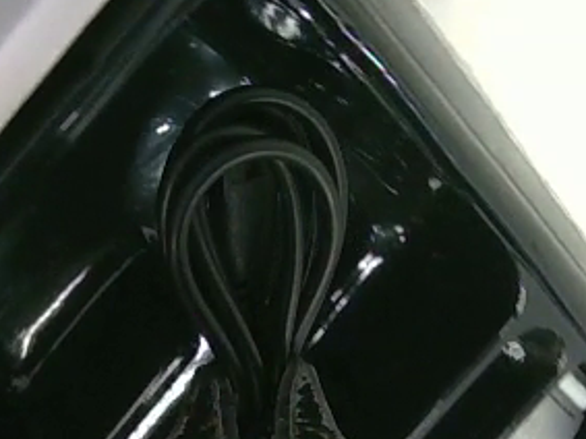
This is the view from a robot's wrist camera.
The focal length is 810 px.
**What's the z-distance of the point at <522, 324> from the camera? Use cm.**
About 17.1 cm.

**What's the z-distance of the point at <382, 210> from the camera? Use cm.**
About 17.7 cm.

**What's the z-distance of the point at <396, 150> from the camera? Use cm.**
About 15.1 cm.

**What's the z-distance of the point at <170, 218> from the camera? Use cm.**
About 12.7 cm.

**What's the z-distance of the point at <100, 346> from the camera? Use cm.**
About 15.9 cm.

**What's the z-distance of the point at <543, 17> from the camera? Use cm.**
About 11.6 cm.

